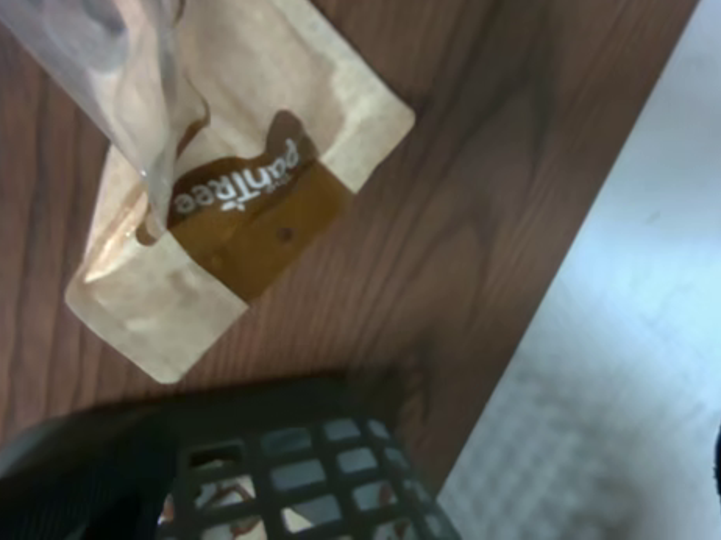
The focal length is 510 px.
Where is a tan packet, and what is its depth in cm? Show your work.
Location: (294, 131)
Edges: (67, 301), (331, 27)
Span in the image = √((331 - 67)² + (301 - 27)²) = 380 px
Physical span ≈ 14.1 cm
Distance = focal length × physical span / span in the image = 510 × 14.1 / 380 = 18.9 cm
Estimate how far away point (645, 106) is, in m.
0.321
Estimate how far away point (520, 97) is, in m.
0.274
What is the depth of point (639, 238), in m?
0.328
